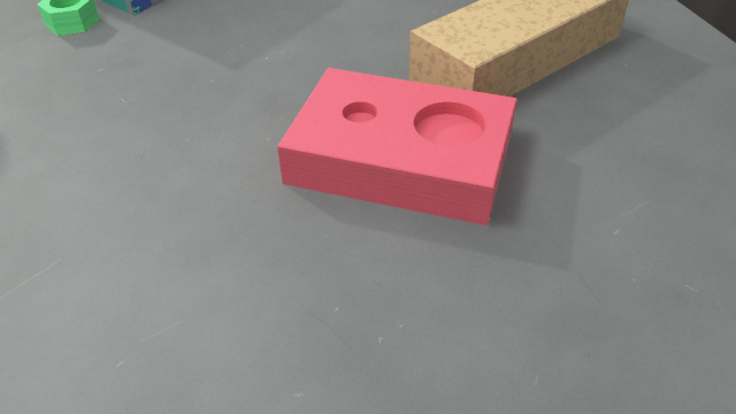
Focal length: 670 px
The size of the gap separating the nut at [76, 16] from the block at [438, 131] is 16 centimeters.
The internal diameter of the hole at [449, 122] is 3 centimeters.
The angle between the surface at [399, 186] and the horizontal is 90 degrees.
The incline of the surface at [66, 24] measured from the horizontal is 90 degrees.
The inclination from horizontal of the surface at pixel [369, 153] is 0 degrees.
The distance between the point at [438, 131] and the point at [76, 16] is 22 centimeters.
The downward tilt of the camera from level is 44 degrees.
